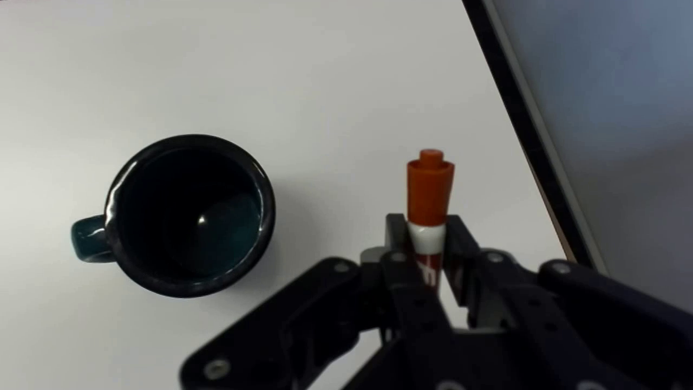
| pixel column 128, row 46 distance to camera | 36 centimeters. |
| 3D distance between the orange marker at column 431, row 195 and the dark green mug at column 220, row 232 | 23 centimeters. |
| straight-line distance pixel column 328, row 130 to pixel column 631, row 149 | 96 centimeters. |
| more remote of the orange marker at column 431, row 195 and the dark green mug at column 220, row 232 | The dark green mug. |
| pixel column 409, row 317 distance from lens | 9 centimeters. |
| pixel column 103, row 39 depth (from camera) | 35 centimeters. |
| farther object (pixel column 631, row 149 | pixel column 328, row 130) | Pixel column 631, row 149. |
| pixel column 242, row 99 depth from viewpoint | 37 centimeters. |
